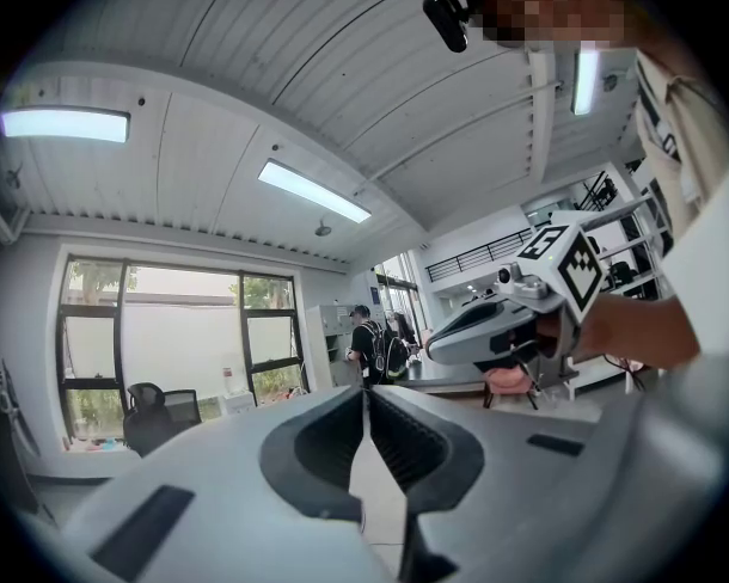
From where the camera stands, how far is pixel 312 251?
3.232 m

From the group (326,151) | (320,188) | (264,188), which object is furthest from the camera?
(264,188)

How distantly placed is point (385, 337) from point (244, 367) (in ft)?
6.771

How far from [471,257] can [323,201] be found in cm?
741.8

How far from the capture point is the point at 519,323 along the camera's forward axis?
0.133 metres

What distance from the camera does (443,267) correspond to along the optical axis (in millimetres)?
7751

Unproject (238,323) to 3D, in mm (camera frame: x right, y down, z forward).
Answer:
(-1937, 483, 2407)

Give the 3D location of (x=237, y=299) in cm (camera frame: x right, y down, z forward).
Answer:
(-199.8, 11.7, 247.7)

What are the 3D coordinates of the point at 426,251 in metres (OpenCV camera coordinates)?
(2.961, -1.936, 8.312)

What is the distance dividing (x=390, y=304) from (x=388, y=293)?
359mm

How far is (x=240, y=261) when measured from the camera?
2.367 m

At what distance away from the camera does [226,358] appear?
1683 mm

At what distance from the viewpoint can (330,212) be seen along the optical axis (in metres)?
2.299

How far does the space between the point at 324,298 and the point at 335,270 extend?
67.9 centimetres

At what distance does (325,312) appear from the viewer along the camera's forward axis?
9.153 feet

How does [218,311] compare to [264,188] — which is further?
[218,311]

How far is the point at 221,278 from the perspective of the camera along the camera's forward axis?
2.382 meters

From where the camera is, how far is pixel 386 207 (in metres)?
2.420

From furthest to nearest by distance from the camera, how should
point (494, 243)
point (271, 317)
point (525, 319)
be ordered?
point (494, 243)
point (271, 317)
point (525, 319)

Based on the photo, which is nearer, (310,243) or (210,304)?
(210,304)

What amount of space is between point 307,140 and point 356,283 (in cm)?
334.4

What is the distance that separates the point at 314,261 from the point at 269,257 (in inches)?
35.95

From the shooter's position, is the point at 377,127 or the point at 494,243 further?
the point at 494,243
